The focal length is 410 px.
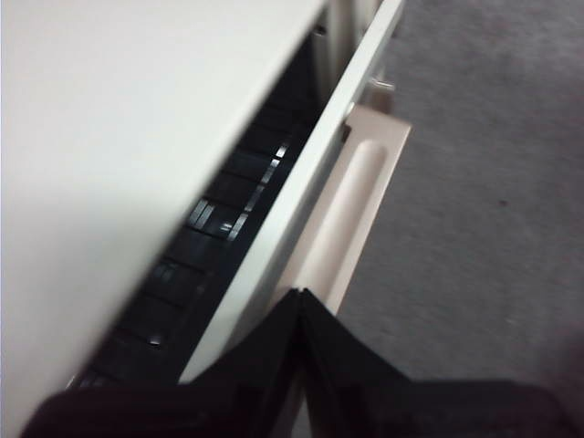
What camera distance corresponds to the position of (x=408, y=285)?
1.057 ft

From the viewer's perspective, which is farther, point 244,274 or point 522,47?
point 522,47

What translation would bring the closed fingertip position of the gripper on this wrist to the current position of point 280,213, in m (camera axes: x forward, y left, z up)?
(0.004, 0.007, 0.032)

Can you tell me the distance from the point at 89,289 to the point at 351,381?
0.093 metres

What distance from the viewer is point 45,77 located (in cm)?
17.4

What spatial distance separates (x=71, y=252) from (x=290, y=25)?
12.6 cm

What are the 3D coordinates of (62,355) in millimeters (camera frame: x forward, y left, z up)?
(122, 69, -40)

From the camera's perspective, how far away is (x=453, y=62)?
0.433 meters

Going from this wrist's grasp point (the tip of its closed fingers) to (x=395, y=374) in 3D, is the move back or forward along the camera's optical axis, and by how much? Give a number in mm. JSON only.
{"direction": "back", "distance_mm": 41}

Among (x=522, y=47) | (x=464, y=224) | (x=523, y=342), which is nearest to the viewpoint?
(x=523, y=342)

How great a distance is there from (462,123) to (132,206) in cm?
33.8

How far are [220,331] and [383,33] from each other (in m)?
0.130

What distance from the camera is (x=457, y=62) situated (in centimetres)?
43.2

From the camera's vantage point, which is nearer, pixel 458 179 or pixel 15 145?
pixel 15 145

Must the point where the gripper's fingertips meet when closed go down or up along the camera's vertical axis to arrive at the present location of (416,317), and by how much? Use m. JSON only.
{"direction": "down", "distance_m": 0.043}

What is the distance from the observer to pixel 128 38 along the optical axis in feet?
0.597

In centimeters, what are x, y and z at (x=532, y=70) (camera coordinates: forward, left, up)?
(41.4, -23.2, 14.8)

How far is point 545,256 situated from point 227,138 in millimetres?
278

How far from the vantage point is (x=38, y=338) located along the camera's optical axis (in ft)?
0.406

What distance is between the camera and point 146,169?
5.87 inches

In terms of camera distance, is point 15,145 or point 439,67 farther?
point 439,67

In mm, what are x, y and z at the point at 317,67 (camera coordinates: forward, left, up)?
(230, -10, 84)

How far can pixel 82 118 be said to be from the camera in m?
0.161

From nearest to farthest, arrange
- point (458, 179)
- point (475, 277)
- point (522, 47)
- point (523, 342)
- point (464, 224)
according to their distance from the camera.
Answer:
point (523, 342) → point (475, 277) → point (464, 224) → point (458, 179) → point (522, 47)

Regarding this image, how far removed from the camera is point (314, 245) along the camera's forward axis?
136mm

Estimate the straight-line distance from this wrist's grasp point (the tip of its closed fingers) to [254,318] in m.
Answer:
0.014
